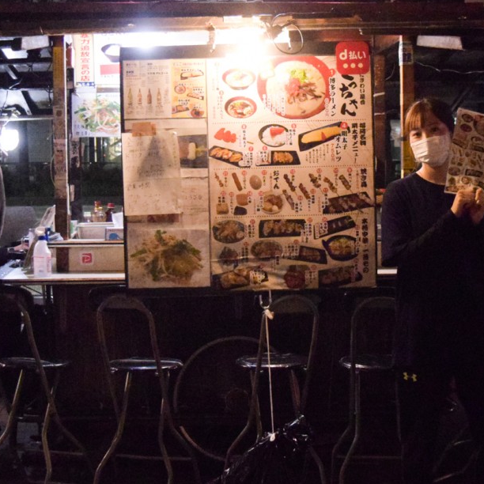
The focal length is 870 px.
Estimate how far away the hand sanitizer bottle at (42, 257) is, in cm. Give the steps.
Edges: (43, 232), (44, 276)
Real size ≈ 30.7 cm
Apparent size = √((44 − 43)² + (276 − 232)²) = 44 px
Depth = focal length × real size ÷ apparent size = 870 × 30.7 ÷ 44 = 607.0 cm
